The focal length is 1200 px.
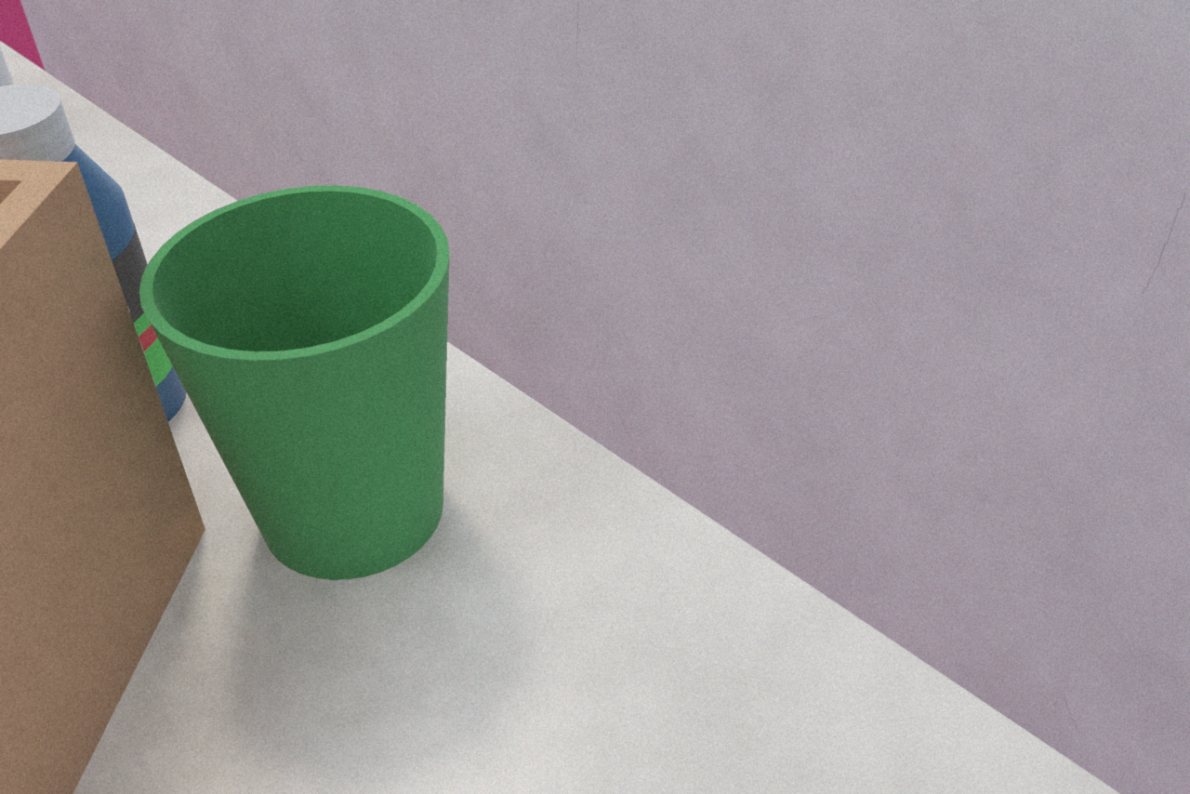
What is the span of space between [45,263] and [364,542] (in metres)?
0.108

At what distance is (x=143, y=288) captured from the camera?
11.35 inches

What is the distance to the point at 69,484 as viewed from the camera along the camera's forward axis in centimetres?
27.4

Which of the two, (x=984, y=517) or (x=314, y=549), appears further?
(x=984, y=517)

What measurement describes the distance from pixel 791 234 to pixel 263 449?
1.175ft

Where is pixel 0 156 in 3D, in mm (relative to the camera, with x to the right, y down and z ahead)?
(-157, -63, 317)

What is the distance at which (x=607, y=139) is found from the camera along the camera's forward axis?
65.6 centimetres

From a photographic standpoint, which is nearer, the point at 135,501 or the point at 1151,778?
the point at 135,501

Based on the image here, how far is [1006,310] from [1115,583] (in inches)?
5.45

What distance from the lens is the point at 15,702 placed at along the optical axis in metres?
0.258

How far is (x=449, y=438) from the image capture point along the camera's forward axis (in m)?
0.374

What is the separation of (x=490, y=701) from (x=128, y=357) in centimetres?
12.4

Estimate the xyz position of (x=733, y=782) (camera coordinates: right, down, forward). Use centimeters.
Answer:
(3.2, 9.0, 28.1)

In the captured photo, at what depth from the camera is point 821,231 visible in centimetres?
57.3

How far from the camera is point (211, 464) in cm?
36.8

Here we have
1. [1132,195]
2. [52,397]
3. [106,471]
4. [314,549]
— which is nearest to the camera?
[52,397]

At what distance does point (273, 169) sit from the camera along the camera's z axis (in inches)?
38.86
